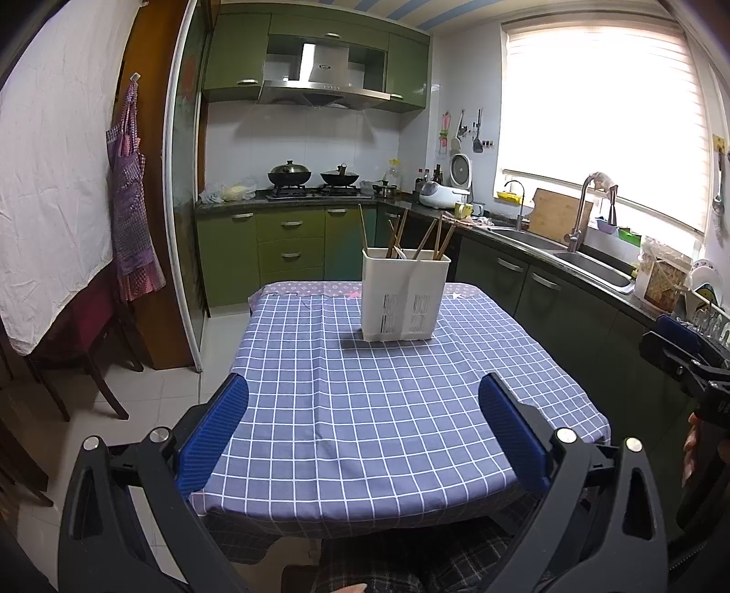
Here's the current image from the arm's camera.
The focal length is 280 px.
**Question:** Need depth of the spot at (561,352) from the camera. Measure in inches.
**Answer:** About 32.4 in

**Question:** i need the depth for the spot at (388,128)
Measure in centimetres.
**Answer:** About 228.5 cm

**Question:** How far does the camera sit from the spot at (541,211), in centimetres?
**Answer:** About 130.6 cm

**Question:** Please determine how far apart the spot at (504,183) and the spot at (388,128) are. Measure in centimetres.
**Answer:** About 129.7 cm

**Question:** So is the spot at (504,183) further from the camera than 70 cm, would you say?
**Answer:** Yes

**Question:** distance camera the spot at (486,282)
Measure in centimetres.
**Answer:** About 116.6 cm

